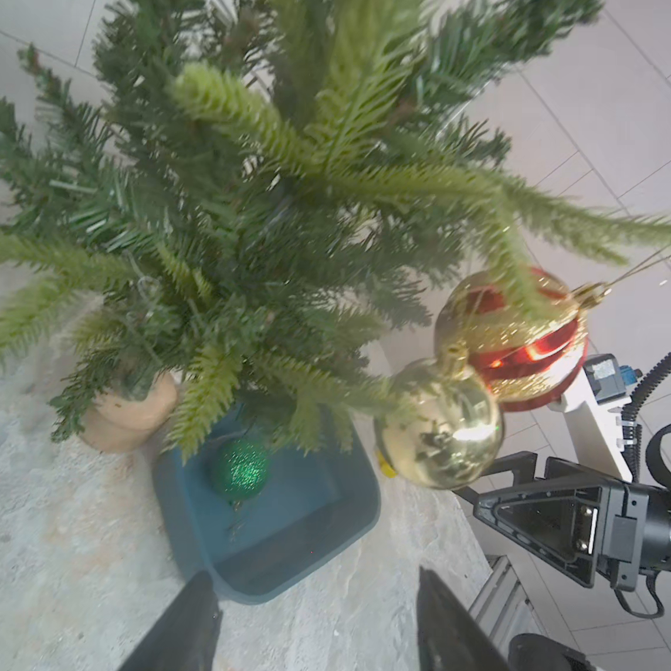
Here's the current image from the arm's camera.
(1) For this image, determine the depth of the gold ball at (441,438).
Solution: 162 mm
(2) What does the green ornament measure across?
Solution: 53 mm
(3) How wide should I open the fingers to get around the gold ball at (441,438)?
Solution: 51 mm
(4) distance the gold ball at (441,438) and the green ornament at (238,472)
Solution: 250 mm
